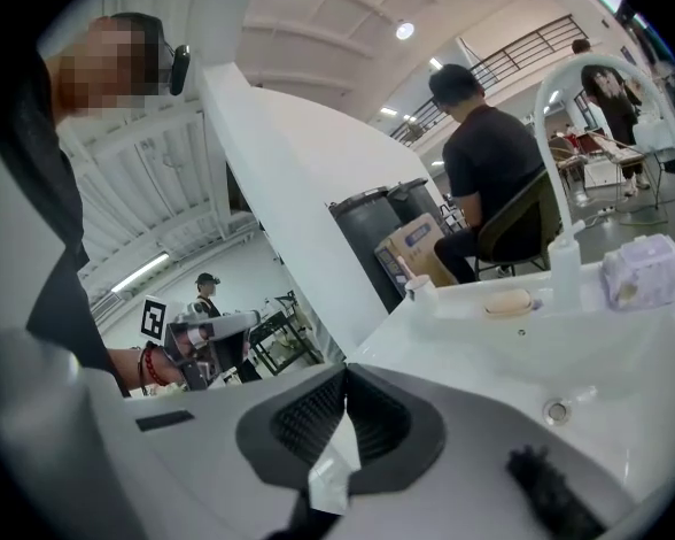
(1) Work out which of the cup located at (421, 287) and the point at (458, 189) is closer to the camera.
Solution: The cup located at (421, 287) and the point at (458, 189) differ in depth, and the closer of them is the cup located at (421, 287).
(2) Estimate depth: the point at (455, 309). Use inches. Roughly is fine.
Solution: The z-distance from the camera to the point at (455, 309) is 14 inches.
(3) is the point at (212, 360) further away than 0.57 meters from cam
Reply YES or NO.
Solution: NO
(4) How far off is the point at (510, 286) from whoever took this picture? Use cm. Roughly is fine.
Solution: The z-distance from the camera to the point at (510, 286) is 28 centimeters.
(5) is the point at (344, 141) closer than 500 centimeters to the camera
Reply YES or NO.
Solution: YES
